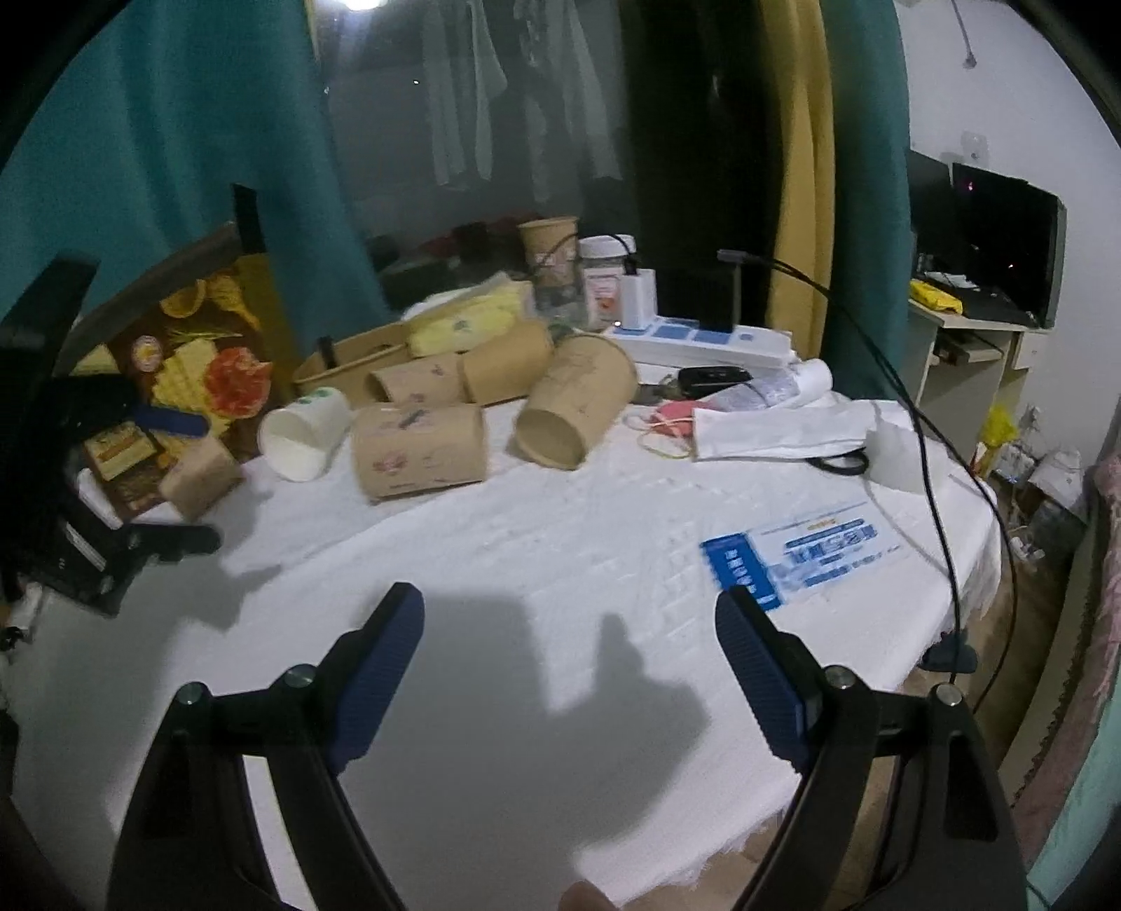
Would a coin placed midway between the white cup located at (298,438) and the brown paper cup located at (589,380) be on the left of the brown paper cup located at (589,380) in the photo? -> yes
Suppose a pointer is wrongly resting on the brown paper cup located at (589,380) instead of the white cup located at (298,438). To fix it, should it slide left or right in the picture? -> left
